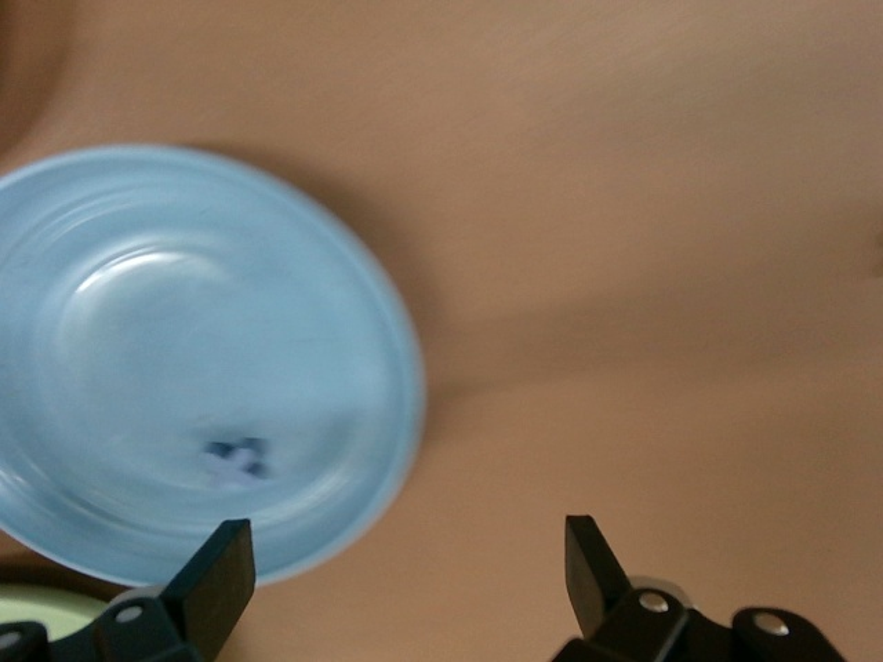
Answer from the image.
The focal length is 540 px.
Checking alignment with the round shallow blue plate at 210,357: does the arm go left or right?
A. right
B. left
B
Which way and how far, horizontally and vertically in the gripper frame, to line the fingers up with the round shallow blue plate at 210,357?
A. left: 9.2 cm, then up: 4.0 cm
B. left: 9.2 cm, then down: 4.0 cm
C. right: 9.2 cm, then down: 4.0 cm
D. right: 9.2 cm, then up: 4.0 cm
A
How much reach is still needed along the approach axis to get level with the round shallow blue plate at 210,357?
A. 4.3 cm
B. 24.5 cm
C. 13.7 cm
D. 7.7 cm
D
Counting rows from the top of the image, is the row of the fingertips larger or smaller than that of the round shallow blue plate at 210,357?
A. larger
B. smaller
A
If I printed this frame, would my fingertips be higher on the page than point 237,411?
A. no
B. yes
A
